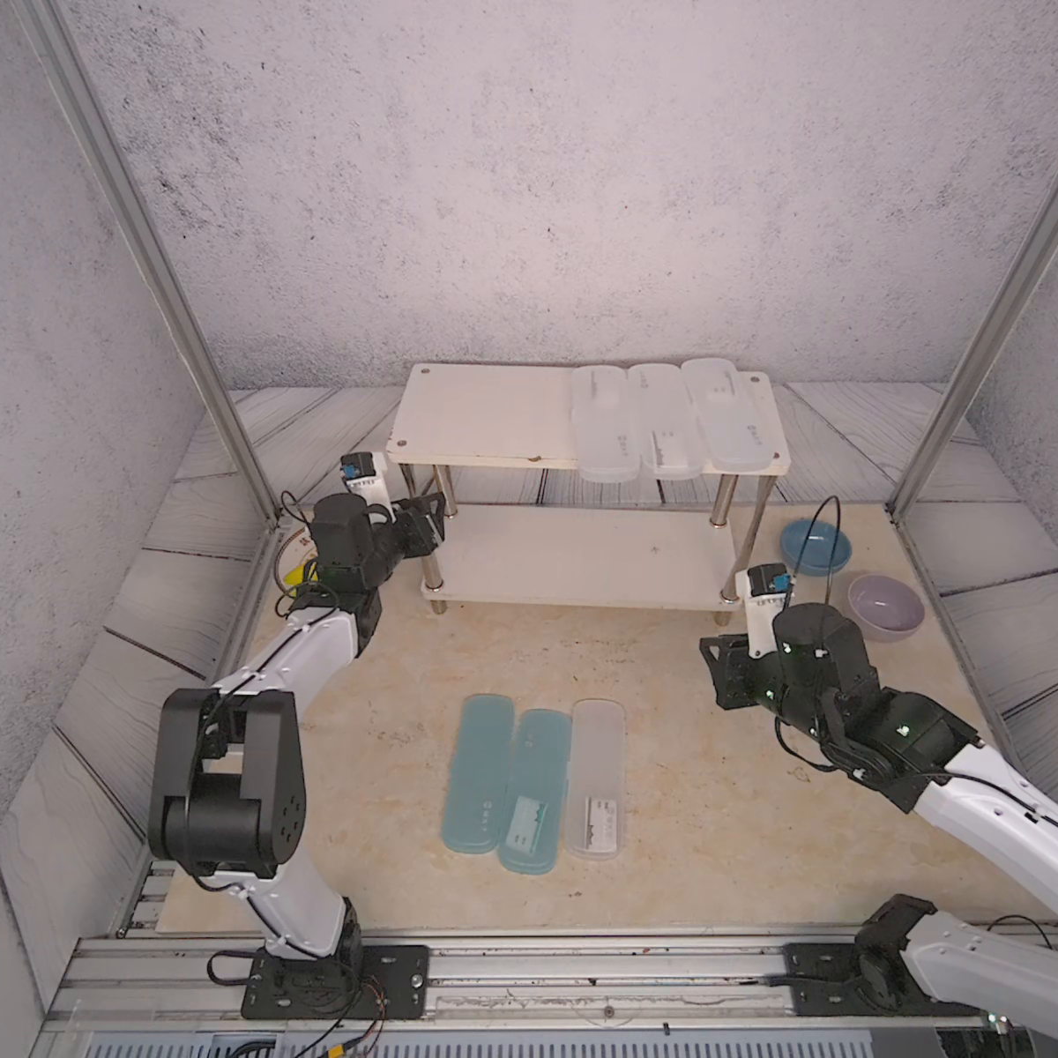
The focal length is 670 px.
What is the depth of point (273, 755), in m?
0.477
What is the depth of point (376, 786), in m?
0.901
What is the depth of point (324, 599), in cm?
70.2
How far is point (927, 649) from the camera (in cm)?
103.9
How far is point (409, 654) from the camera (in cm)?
104.0
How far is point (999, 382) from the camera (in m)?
1.007
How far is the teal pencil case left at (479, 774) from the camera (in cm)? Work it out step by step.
Actual span ≈ 22.1 cm
Edge pixels: (469, 854), (489, 694)
Apparent span = √((489 - 469)² + (854 - 694)²) = 161 px
Depth = focal length × actual span / apparent span = 670 × 22.1 / 161 = 92.0 cm
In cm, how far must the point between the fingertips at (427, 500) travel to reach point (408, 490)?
4.1
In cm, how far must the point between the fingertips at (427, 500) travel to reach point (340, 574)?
22.4
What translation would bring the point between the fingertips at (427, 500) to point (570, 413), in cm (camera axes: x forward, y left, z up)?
-6.2, -19.5, 10.5
